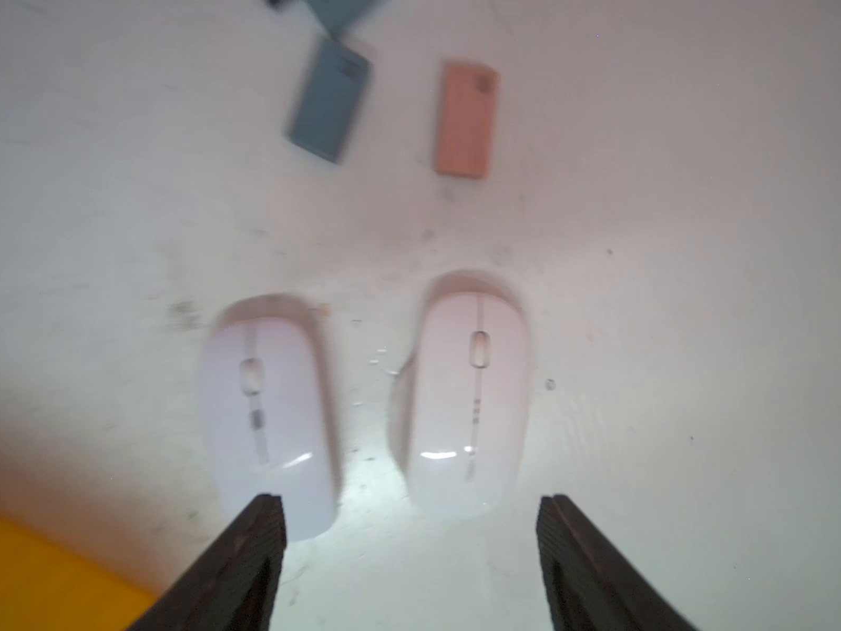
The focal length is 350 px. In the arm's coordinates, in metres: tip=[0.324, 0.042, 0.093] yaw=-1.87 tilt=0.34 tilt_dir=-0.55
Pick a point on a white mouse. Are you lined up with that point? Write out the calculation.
White mouse: at (260, 386)
Going straight down, the gripper lands at: (403, 385)
Gap right in the picture ≈ -0.071 m
Gap up in the picture ≈ 0.006 m
Picture right, in the arm's axes = (cos(yaw), sin(yaw)) = (cos(-1.87), sin(-1.87)) = (-0.295, -0.956)
Picture up, in the arm's axes = (-sin(yaw), cos(yaw)) = (0.956, -0.295)
Move = gap right × picture right + gap up × picture up = -0.071 × (-0.295, -0.956) + 0.006 × (0.956, -0.295) = (0.027, 0.066) m
Goal = tip + move = (0.324, 0.042) + (0.027, 0.066) = (0.351, 0.108) m
Distance to move = √(0.027² + 0.066²) = 0.071 m
Lined up (within 0.02 m)? 0.071 ≥ 0.02, so no
